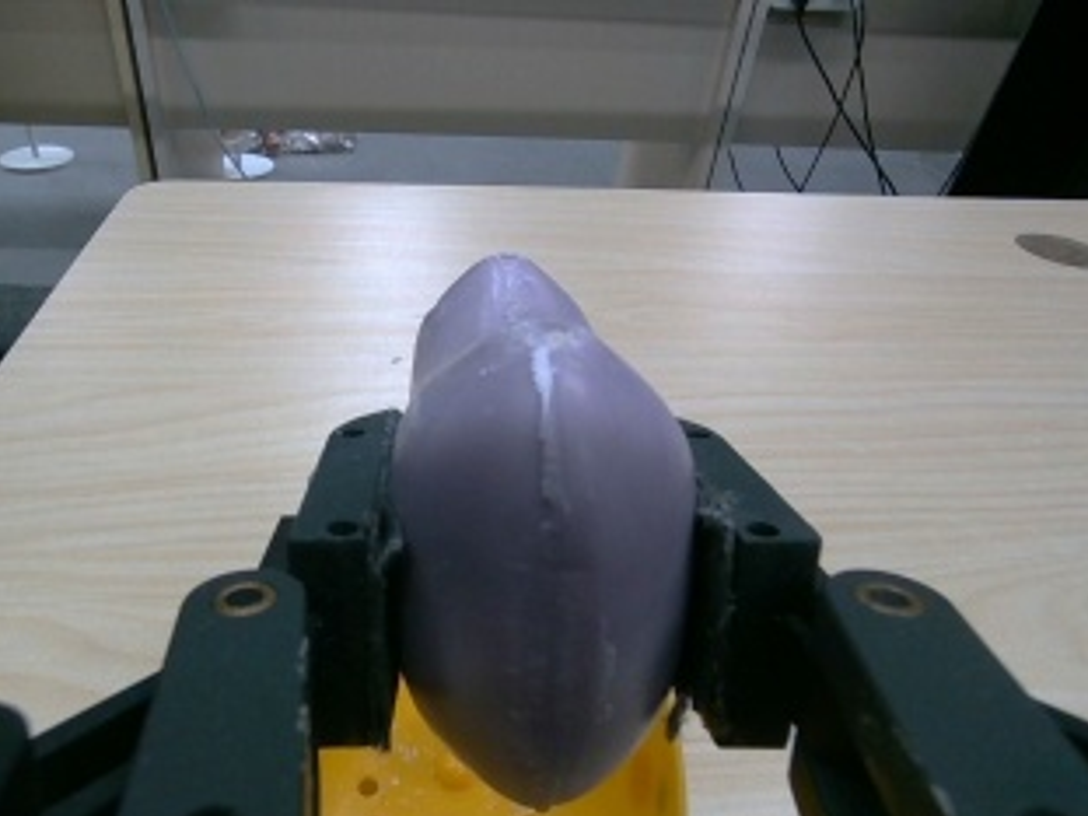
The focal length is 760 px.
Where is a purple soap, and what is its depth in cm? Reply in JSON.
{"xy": [544, 467], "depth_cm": 7.0}
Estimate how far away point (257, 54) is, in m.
1.616
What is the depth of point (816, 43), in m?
1.780
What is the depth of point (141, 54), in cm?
158.5
